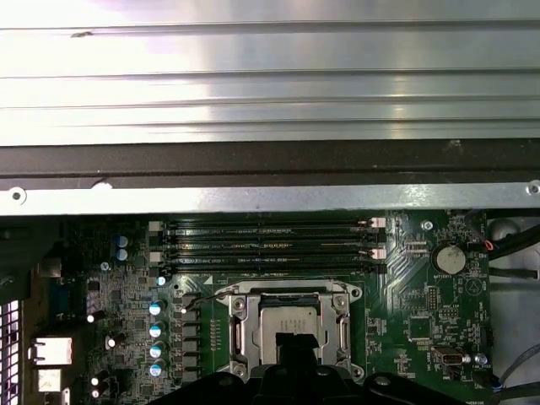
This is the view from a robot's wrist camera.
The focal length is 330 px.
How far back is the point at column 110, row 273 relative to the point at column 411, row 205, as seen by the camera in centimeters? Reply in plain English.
Something like 15 cm.
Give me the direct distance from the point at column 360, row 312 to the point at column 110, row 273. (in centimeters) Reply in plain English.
roughly 18 cm
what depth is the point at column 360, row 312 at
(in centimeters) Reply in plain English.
The camera is 23 cm from the point at column 360, row 312.
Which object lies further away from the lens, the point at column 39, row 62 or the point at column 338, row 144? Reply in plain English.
The point at column 39, row 62 is farther.
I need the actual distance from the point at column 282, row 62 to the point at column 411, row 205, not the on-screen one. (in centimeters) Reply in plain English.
approx 21 cm
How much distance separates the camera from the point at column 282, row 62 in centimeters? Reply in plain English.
The depth is 26 cm.
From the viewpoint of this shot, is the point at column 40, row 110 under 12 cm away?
No
